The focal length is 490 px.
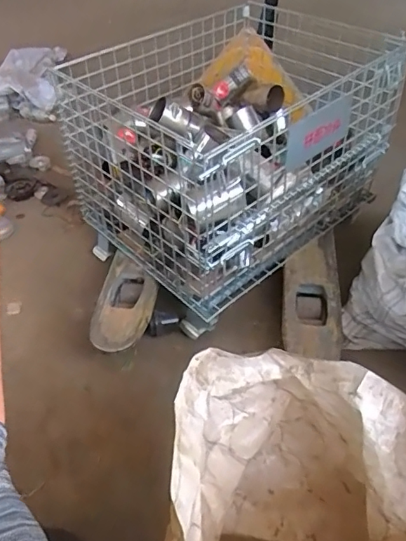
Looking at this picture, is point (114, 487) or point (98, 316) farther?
point (98, 316)

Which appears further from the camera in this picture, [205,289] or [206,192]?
[205,289]

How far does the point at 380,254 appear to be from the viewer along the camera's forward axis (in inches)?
49.63

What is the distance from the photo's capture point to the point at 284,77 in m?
1.65

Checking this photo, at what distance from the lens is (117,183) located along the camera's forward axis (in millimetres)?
1289

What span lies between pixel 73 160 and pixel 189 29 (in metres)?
0.55

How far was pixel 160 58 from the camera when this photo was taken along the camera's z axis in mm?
1468

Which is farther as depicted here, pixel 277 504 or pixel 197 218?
pixel 197 218

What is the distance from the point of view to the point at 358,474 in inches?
27.41

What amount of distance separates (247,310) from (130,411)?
464 millimetres

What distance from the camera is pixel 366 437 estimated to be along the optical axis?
590 millimetres

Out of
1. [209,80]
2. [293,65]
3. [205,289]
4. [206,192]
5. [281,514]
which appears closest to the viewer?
[281,514]

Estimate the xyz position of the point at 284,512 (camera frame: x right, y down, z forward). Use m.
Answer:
(0.127, 0.377, 0.779)

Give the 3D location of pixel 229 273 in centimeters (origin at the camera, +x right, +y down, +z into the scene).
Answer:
(6.7, 0.6, 126.8)

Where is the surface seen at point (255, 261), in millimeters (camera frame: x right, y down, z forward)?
(143, -25, 1335)

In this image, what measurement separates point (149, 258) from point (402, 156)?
1018 mm

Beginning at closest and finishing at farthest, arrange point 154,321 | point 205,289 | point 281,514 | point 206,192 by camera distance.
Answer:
point 281,514 → point 206,192 → point 205,289 → point 154,321

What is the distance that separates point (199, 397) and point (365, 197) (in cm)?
114.0

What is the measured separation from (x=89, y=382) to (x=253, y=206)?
2.101ft

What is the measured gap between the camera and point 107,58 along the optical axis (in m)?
1.34

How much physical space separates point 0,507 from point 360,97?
4.309 ft

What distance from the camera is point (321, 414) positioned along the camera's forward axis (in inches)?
27.69

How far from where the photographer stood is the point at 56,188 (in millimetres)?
1882
